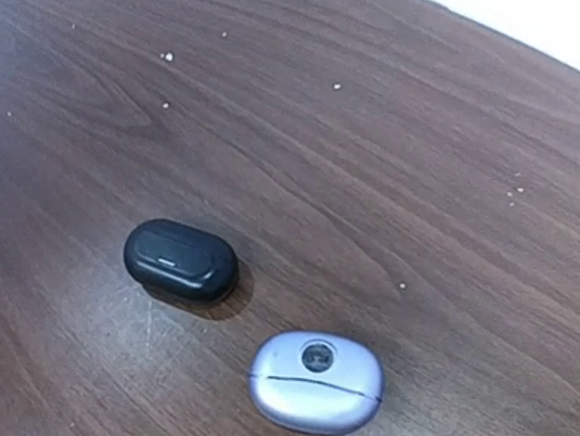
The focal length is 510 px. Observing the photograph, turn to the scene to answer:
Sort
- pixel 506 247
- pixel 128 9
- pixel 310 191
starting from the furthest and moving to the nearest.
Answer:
pixel 128 9 > pixel 310 191 > pixel 506 247

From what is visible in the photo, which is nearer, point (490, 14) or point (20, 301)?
point (20, 301)

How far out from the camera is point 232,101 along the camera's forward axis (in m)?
0.349

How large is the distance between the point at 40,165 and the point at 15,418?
0.585 ft

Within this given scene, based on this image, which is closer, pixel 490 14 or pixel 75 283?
pixel 75 283

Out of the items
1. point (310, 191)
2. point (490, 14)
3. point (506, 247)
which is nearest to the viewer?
point (506, 247)

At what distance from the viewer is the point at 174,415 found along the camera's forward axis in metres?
0.240

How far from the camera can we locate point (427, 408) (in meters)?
0.230

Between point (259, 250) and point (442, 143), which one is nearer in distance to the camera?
point (259, 250)

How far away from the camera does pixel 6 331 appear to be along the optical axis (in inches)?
10.69

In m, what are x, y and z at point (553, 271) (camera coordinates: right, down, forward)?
(0.151, 0.030, 0.261)

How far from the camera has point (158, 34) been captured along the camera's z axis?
0.401m

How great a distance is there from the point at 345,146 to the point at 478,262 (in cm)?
11.1

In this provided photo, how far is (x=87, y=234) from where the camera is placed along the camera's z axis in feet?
0.991

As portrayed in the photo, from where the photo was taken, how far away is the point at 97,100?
14.41 inches

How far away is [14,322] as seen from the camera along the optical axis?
0.274 metres

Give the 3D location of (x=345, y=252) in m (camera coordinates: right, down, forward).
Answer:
(0.031, 0.019, 0.280)

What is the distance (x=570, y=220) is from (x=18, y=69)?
461mm

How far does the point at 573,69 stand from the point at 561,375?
0.818 ft

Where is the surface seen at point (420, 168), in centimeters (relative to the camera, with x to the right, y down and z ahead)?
(8.1, -3.1, 30.6)

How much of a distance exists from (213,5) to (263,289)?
27.4 cm

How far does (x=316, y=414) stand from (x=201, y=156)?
18.3 cm

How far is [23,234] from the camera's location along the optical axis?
0.307m
